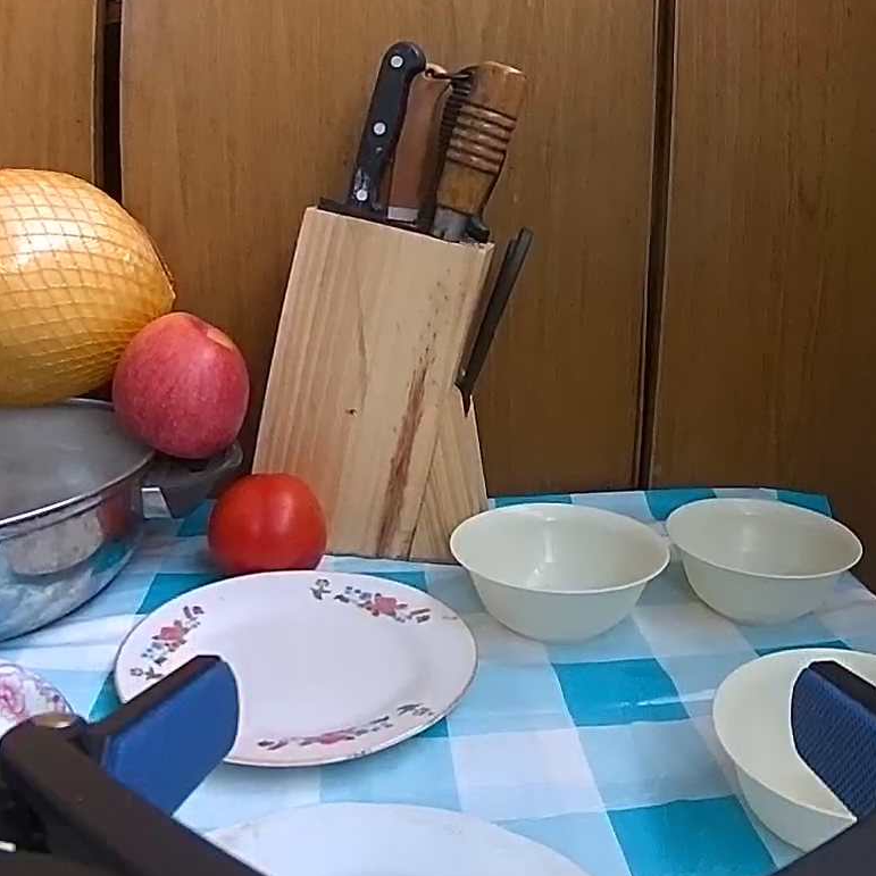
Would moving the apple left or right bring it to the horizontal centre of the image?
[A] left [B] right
B
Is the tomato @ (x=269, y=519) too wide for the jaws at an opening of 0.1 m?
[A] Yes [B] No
B
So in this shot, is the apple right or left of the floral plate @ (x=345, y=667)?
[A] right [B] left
B
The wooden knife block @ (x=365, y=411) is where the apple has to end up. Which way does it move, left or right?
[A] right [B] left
A
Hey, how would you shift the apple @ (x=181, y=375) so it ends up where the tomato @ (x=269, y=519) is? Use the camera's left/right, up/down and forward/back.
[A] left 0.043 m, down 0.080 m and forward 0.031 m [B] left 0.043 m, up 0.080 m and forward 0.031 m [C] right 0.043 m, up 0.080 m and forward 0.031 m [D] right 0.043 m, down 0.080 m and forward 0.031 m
D
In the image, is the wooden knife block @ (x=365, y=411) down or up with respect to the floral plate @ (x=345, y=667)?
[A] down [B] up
B
